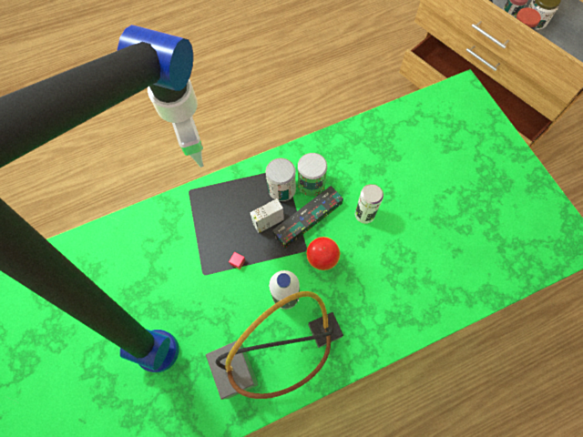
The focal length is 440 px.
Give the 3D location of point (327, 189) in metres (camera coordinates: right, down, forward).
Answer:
(0.094, -0.075, 1.141)

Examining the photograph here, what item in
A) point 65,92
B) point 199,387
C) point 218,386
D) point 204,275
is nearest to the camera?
point 65,92

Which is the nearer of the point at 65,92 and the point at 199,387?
the point at 65,92

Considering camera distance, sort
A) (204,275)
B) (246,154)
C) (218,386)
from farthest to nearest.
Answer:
(246,154) → (204,275) → (218,386)

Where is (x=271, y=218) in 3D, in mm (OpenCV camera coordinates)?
(-51, 1, 1097)

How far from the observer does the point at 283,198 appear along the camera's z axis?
1146mm

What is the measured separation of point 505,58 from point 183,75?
1249 mm

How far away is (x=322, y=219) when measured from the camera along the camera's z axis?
1150 millimetres

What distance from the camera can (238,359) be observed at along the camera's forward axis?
0.928 m

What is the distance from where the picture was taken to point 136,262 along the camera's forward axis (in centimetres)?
111.6

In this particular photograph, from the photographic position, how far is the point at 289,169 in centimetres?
108.1

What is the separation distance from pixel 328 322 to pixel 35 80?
6.806 feet

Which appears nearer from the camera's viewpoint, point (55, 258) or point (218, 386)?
point (55, 258)

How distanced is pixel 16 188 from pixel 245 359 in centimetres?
163.5

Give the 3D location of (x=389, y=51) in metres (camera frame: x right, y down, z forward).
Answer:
(0.505, -0.862, 2.260)

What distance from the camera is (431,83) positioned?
1.900 meters

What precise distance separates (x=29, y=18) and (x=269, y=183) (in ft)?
6.992

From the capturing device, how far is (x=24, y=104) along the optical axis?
41.2 centimetres

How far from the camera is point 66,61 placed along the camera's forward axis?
7.460 ft

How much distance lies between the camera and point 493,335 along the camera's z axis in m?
1.732

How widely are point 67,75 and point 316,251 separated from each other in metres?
0.688

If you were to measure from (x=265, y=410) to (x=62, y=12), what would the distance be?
7.946ft

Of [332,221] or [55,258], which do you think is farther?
[332,221]
